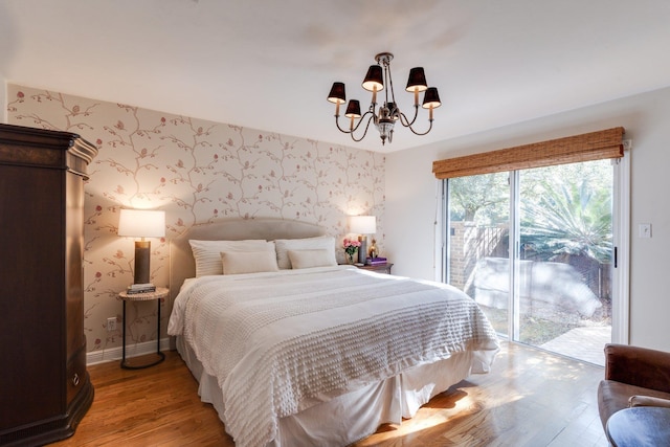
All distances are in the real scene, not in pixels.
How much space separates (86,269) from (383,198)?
12.2 ft

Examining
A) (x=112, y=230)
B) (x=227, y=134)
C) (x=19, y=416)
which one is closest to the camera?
(x=19, y=416)

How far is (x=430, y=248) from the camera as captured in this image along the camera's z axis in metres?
4.29

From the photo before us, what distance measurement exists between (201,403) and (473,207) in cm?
342

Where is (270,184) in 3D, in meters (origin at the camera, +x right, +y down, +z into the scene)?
(-0.77, -0.47, 3.90)

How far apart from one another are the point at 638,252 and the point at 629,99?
127cm

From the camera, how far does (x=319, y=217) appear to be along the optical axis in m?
4.34

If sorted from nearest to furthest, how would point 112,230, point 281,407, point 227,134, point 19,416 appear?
point 281,407, point 19,416, point 112,230, point 227,134

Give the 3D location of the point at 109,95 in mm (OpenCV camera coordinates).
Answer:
(-1954, -1106, 2812)

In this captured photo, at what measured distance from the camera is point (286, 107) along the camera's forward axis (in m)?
3.06

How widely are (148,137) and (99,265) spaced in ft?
4.15

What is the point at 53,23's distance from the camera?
1.80 m

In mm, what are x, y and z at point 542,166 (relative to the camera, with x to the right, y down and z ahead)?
(2061, -561, 3221)

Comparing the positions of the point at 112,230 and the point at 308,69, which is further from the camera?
the point at 112,230

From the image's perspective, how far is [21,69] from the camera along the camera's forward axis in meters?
2.34

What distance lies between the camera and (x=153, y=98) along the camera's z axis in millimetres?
2877

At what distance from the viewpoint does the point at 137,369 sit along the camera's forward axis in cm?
278

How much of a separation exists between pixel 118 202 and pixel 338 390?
265 centimetres

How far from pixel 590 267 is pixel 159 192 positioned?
4.17 metres

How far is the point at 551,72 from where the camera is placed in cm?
233

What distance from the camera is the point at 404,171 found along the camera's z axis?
4676mm

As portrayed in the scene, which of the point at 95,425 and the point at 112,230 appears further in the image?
the point at 112,230

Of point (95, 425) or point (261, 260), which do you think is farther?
point (261, 260)
